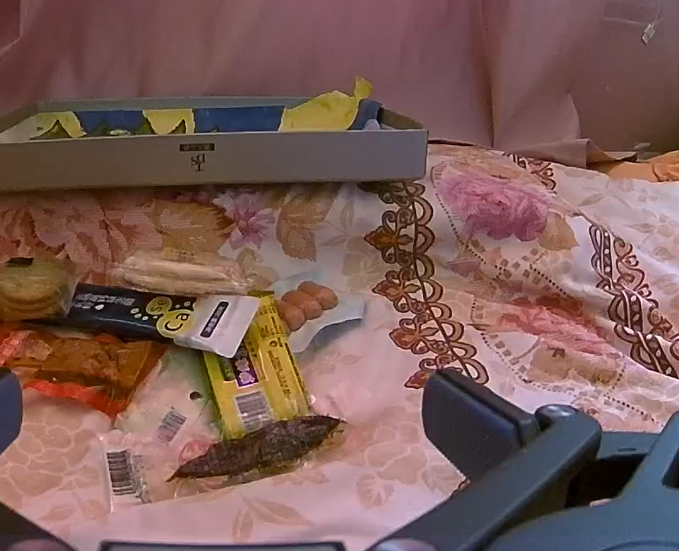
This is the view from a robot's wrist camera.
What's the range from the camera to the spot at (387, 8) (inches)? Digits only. 27.4
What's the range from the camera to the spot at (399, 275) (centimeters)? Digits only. 46.8
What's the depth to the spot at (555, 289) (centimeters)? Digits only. 44.0
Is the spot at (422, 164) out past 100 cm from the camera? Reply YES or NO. NO
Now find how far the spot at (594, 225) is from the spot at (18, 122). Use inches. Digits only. 21.1
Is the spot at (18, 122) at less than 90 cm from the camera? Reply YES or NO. YES
